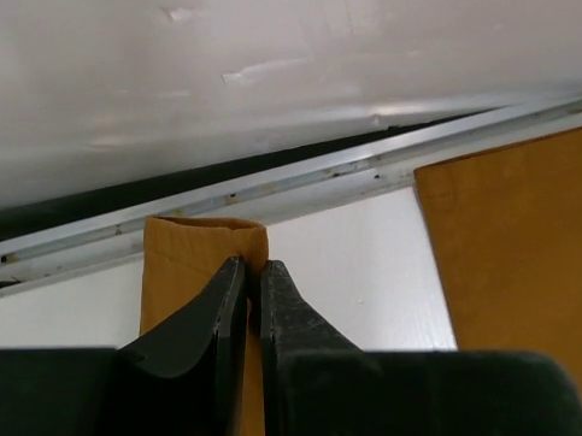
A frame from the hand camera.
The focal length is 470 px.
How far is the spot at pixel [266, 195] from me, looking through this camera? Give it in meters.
around 0.344 m
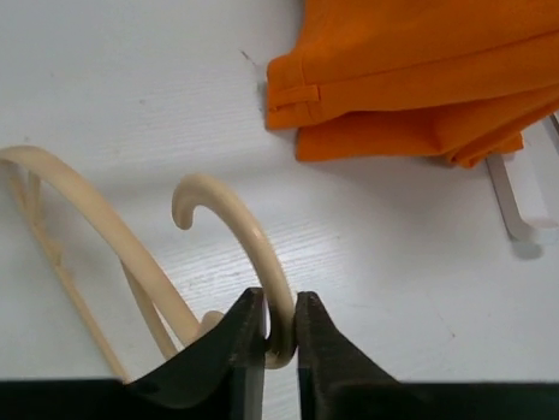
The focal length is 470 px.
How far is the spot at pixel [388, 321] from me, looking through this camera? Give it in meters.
around 0.341 m
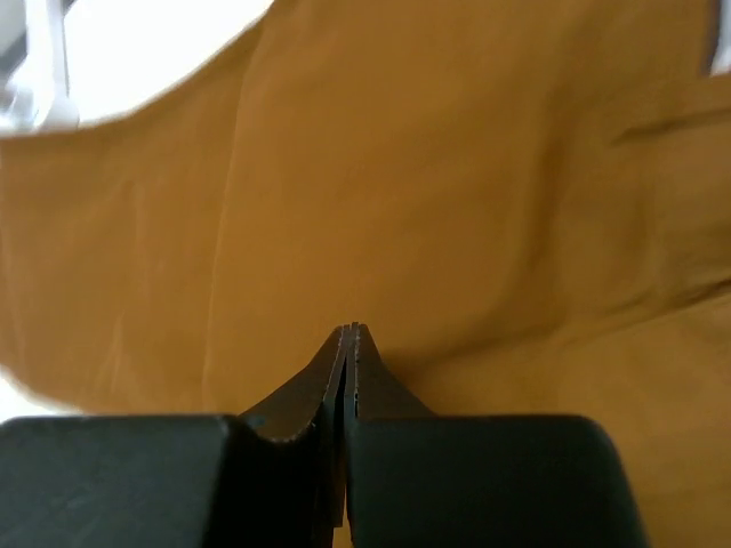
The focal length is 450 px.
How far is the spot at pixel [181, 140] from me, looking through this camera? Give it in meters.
around 0.320 m
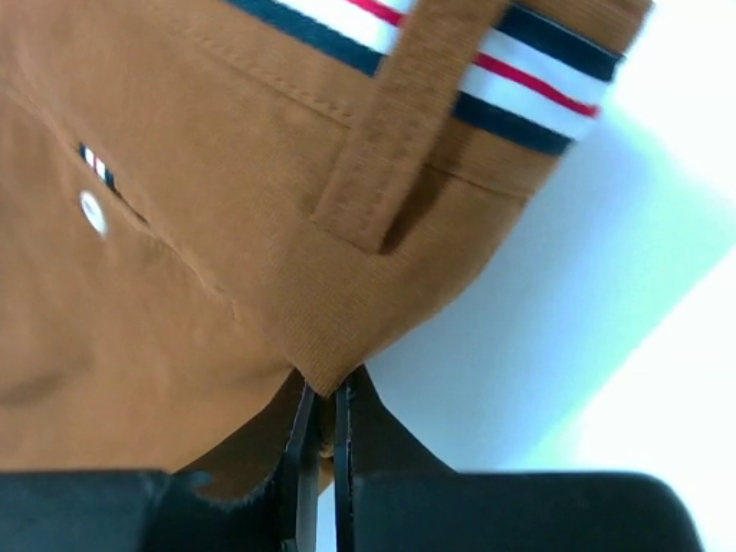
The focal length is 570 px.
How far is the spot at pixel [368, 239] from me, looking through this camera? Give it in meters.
around 0.117 m
